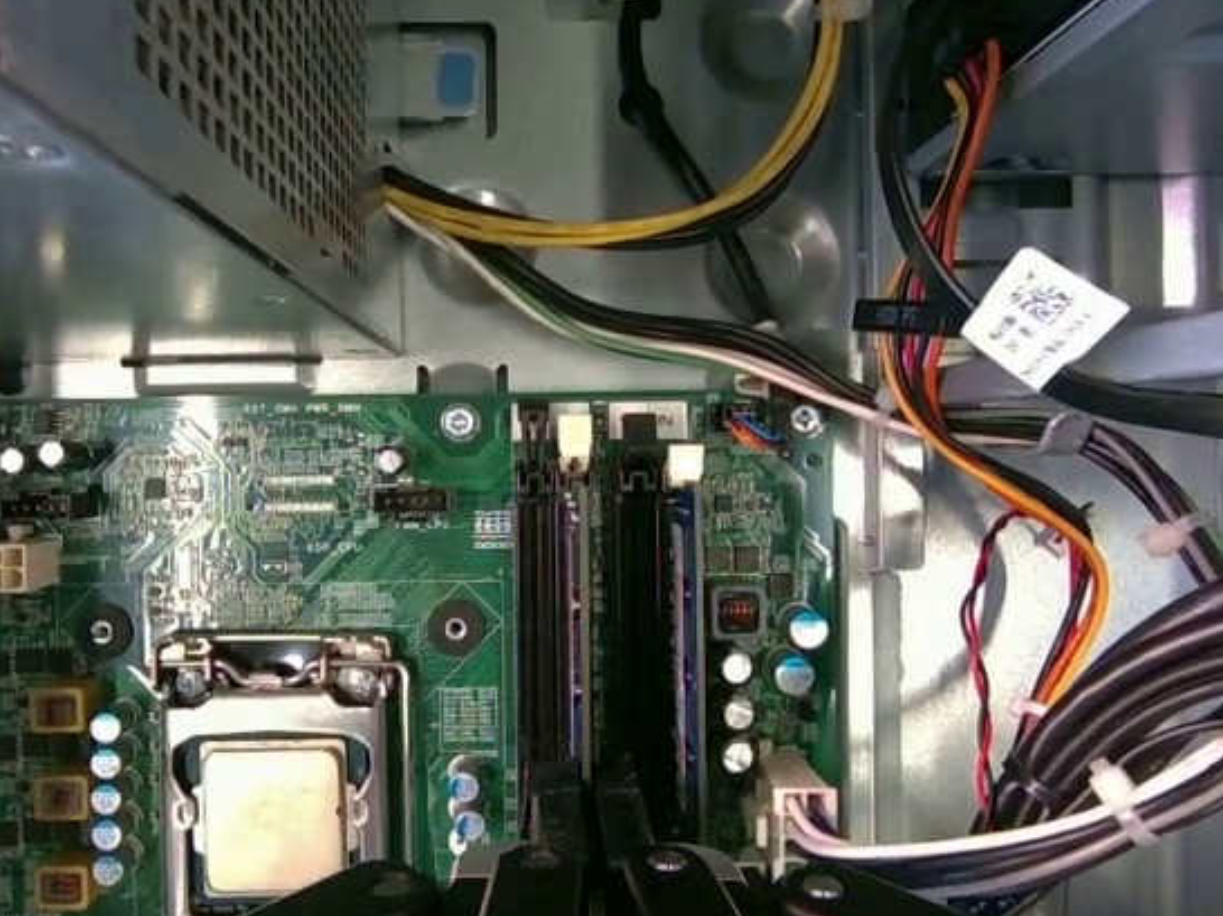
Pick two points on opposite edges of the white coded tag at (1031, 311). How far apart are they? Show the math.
True span ~ 1.4 cm
Edge pixels: (992, 283), (1088, 353)
Span in pixels = sqrt((1088 - 992)**2 + (353 - 283)**2) = 119 px
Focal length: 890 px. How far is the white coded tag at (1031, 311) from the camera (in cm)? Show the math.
Depth = focal length * true span / span in pixels = 890 * 1.4 / 119 = 10.5 cm
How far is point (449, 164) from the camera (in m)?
0.20
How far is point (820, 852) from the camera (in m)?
0.15
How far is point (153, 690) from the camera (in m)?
0.18
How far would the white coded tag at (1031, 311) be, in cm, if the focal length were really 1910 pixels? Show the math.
Depth = focal length * true span / span in pixels = 1910 * 1.4 / 119 = 22.5 cm
